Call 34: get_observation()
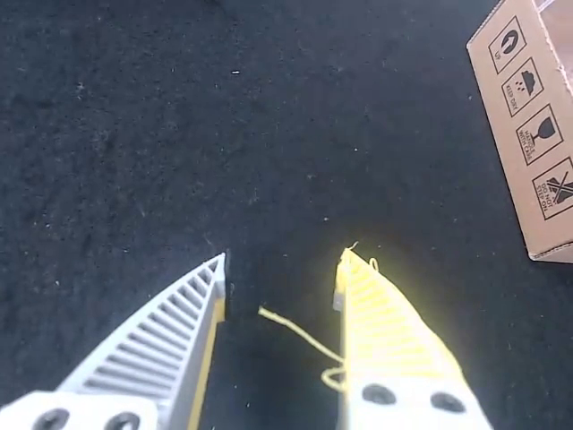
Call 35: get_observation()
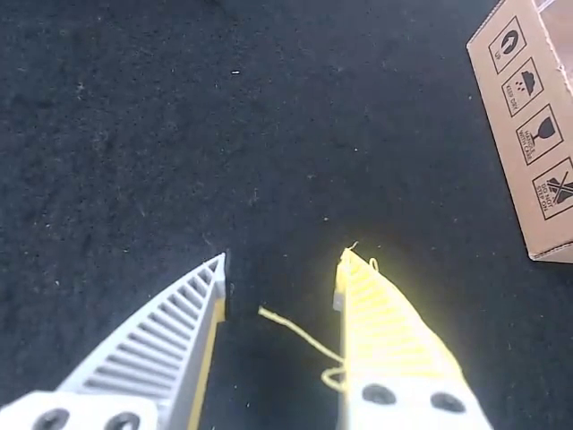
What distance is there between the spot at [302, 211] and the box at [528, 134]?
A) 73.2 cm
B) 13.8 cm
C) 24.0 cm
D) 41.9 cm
B

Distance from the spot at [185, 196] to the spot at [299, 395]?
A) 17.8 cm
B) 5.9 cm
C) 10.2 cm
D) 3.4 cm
C

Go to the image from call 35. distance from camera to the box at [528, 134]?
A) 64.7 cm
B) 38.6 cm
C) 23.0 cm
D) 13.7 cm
C

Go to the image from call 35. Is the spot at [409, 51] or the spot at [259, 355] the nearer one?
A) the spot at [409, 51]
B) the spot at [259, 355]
B

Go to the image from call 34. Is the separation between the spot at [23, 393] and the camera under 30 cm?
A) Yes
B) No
A

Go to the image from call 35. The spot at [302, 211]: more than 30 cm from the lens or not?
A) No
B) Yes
A

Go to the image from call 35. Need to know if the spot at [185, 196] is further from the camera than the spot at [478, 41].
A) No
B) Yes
A

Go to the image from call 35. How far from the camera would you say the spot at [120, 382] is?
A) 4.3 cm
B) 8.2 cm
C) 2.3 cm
B

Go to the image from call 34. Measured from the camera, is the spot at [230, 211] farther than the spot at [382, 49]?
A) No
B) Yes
A

